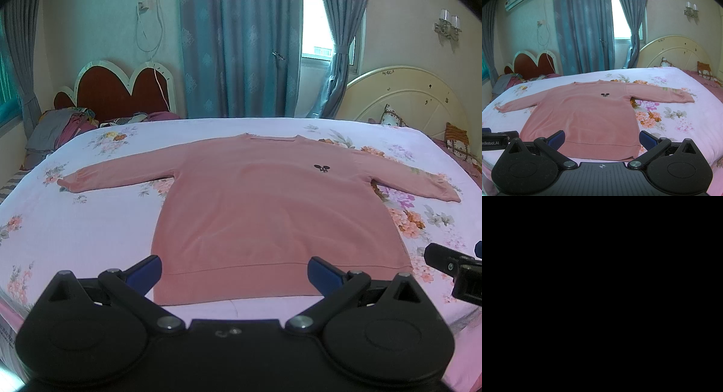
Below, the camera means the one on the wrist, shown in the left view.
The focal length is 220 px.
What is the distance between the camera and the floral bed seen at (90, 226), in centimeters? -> 41.9 centimeters
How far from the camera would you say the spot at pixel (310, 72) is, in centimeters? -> 139.6 centimeters
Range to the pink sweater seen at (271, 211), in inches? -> 17.2 inches
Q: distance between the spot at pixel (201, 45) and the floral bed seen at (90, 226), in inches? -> 57.4 inches
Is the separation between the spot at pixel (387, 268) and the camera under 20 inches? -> yep
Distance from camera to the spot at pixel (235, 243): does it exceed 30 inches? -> nope
